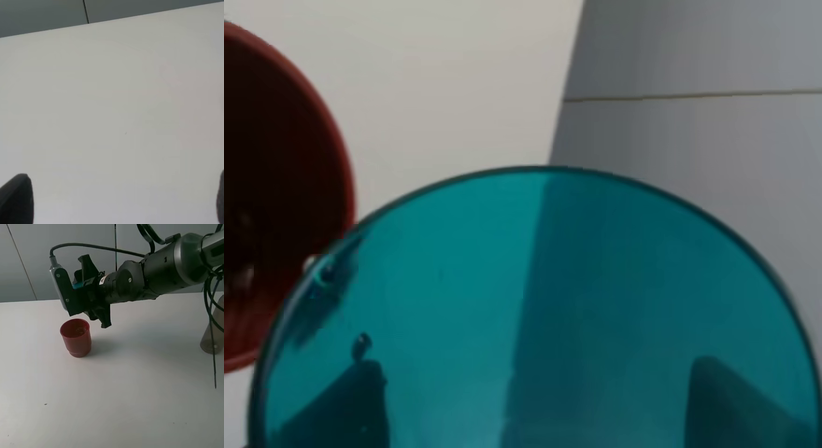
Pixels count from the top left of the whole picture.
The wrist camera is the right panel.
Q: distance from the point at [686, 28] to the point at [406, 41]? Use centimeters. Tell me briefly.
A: Estimated: 37 centimetres.
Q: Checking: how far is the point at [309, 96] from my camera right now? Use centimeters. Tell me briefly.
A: Around 15 centimetres.
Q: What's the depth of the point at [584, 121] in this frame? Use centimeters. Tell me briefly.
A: Around 60 centimetres.
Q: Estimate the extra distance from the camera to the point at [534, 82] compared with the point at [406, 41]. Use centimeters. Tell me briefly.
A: Roughly 11 centimetres farther from the camera.
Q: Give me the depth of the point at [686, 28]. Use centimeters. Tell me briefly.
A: Close to 58 centimetres.
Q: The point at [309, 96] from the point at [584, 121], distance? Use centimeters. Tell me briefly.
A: I'd say 47 centimetres.
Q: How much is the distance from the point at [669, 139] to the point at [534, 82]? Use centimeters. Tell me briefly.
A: Roughly 19 centimetres.
